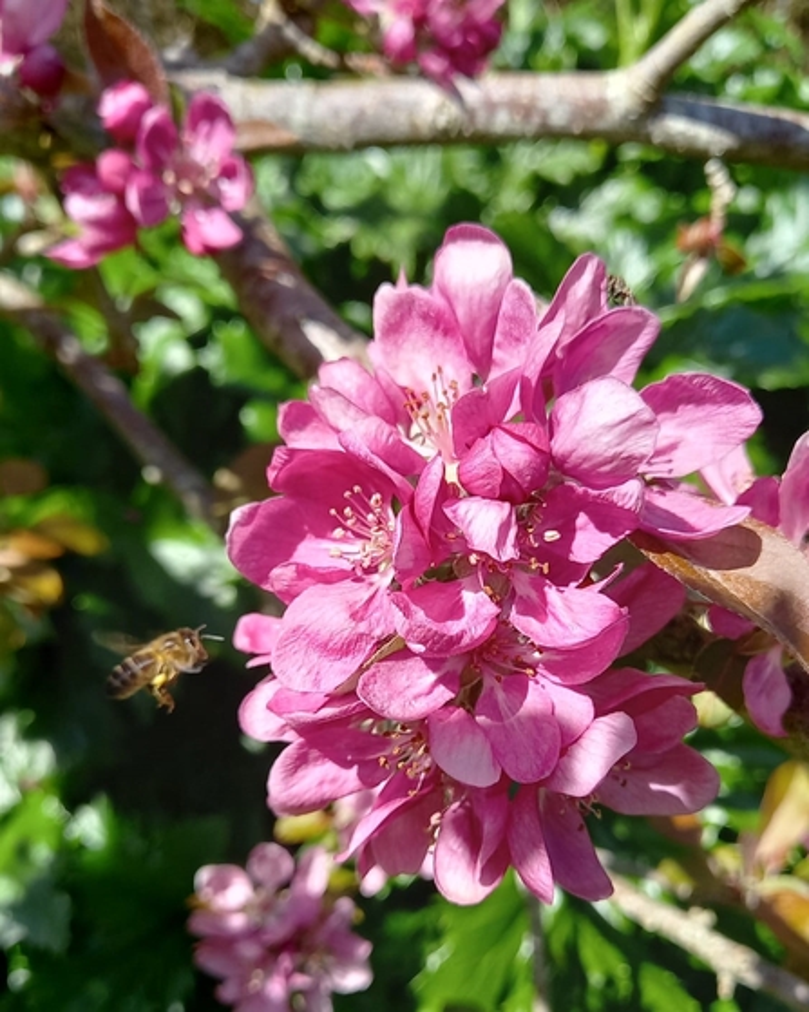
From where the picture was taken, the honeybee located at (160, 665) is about 20.3 centimetres away.
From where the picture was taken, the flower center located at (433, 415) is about 17.0 centimetres away.
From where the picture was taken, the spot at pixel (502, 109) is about 26.7 centimetres away.
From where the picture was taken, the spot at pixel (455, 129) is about 26.8 centimetres away.
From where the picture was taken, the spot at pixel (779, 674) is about 16.3 centimetres away.
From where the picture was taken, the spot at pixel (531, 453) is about 15.2 centimetres away.
